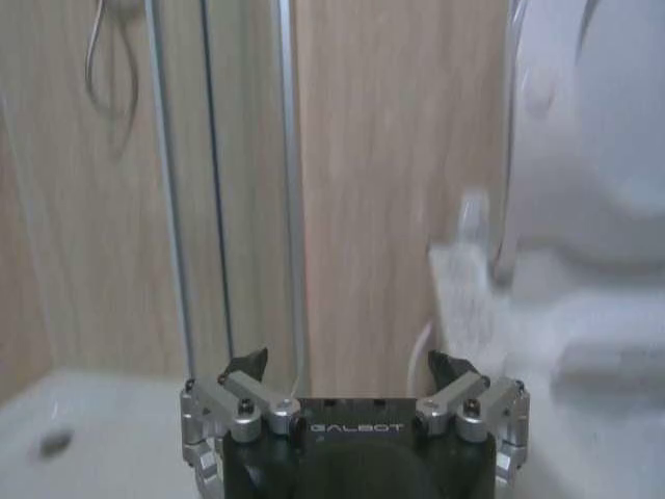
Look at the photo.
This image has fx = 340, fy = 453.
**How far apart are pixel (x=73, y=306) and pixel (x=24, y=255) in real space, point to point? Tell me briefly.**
~0.192 m

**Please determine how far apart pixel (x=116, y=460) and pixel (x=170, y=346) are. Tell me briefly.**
About 0.260 m, straight-line.

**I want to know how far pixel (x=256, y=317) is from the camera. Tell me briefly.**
Roughly 0.815 m from the viewpoint.

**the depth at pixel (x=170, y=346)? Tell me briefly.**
The camera is 1.033 m from pixel (x=170, y=346).

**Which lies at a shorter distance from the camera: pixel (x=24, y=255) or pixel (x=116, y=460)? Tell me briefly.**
Pretty sure it's pixel (x=116, y=460).

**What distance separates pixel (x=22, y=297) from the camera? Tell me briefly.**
Its depth is about 1.074 m.

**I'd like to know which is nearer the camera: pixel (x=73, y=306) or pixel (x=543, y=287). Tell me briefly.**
pixel (x=543, y=287)

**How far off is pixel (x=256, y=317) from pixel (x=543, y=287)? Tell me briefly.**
Just about 0.598 m.

